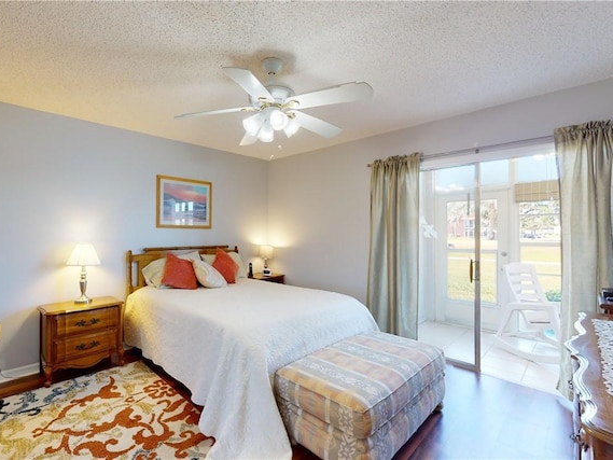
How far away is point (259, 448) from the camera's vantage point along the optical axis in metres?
1.74

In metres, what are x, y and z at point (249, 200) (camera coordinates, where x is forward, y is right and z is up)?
(4.70, -0.87, 0.44)

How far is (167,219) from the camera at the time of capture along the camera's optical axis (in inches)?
149

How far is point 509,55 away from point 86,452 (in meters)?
3.63

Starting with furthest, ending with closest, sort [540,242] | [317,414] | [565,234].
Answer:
1. [540,242]
2. [565,234]
3. [317,414]

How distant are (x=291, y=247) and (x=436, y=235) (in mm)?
1988

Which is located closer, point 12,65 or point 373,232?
point 12,65

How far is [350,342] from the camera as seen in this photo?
2.37 metres

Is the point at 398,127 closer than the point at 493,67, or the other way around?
the point at 493,67

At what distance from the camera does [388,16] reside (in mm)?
1693

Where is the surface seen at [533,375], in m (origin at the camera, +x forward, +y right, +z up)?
(2.99, 2.12, -1.36)

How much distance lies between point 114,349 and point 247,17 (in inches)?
120

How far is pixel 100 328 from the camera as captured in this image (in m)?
2.87

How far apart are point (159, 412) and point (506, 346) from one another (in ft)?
11.7

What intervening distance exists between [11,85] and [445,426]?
13.6 feet

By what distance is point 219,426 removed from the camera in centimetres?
192

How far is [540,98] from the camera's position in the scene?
2.69m

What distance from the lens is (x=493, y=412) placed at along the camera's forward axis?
2365 millimetres

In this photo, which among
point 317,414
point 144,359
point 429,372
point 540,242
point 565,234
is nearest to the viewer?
point 317,414

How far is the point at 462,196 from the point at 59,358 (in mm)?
4260

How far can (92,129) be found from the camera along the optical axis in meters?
3.19

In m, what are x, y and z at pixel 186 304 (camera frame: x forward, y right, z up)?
(2.67, -1.04, -0.65)

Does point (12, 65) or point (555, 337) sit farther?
point (555, 337)
